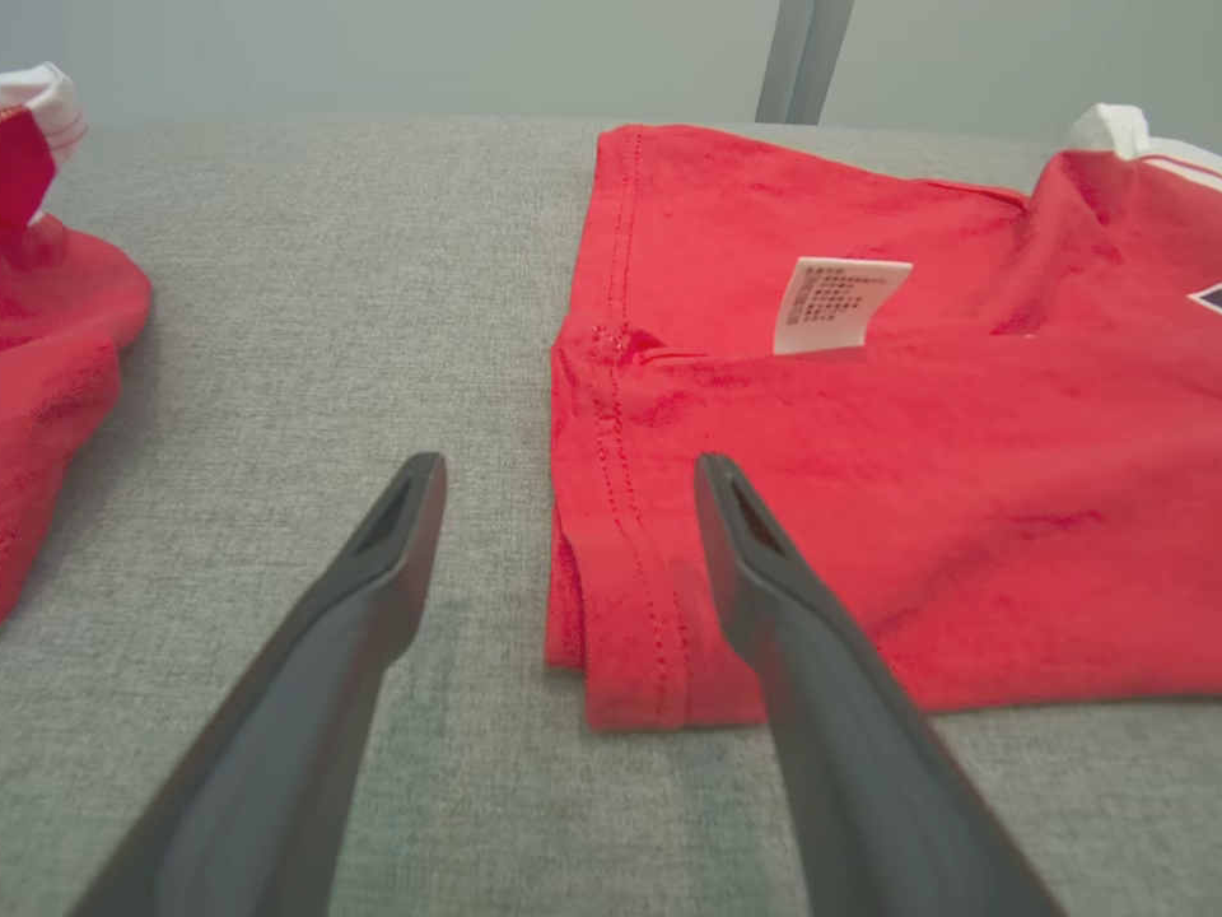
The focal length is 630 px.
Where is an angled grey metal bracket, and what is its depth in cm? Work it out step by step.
Position in the image: (808, 36)
Endpoints: (769, 53), (834, 67)
Span in pixels = √((834 − 769)² + (67 − 53)²) = 66 px
Physical span ≈ 6.1 cm
Distance from the camera = focal length × physical span / span in pixels = 630 × 6.1 / 66 = 58.2 cm
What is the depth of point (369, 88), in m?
0.557
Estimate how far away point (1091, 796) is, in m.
0.106
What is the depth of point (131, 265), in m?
0.192
